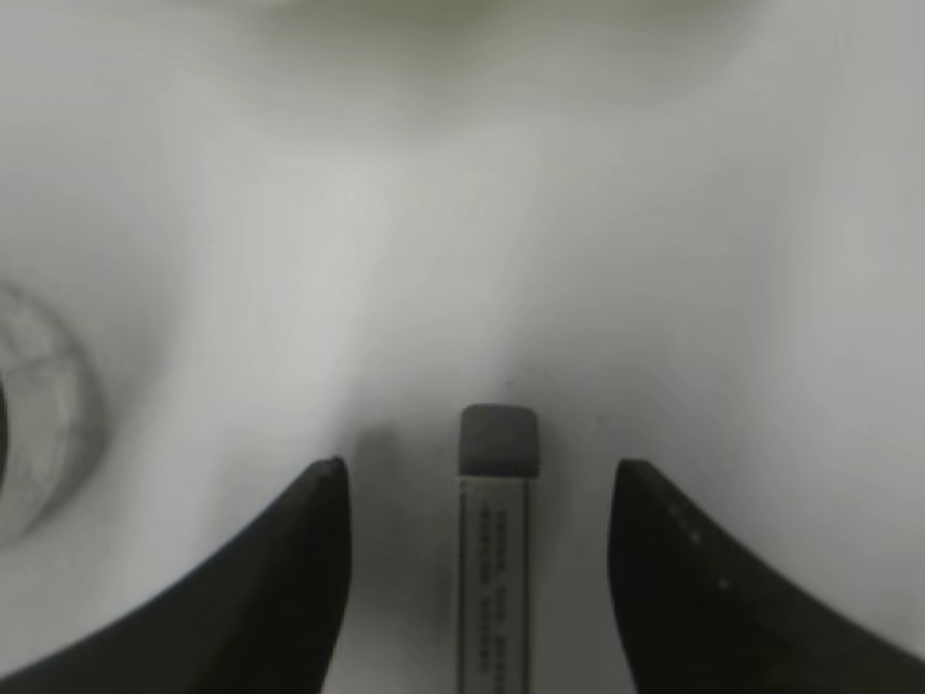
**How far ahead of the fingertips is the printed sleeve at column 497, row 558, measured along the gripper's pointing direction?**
0.8 cm.

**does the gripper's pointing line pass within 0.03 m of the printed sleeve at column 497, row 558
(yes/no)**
Yes.

